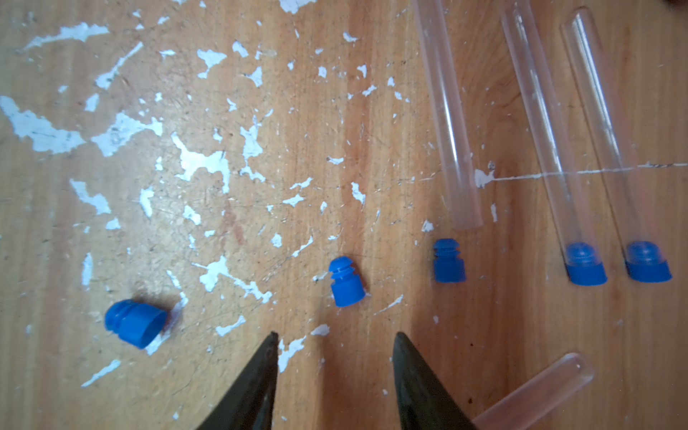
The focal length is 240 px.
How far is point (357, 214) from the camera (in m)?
0.134
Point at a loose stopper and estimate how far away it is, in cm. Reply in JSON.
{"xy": [345, 281], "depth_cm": 12.3}
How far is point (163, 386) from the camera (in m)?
0.121
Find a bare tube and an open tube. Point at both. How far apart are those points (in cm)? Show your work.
Bare tube: pixel (532, 390), depth ≈ 14.8 cm
Open tube: pixel (448, 122), depth ≈ 14.2 cm
Difference in the image plane ≈ 16.1 cm
Depth difference = 14.8 − 14.2 = 0.6 cm
Distance = √(difference in the image plane² + depth difference²) = √(16.1² + 0.6²) = 16.1 cm
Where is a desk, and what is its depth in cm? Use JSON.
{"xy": [372, 111], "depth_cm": 13.6}
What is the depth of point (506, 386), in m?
0.146
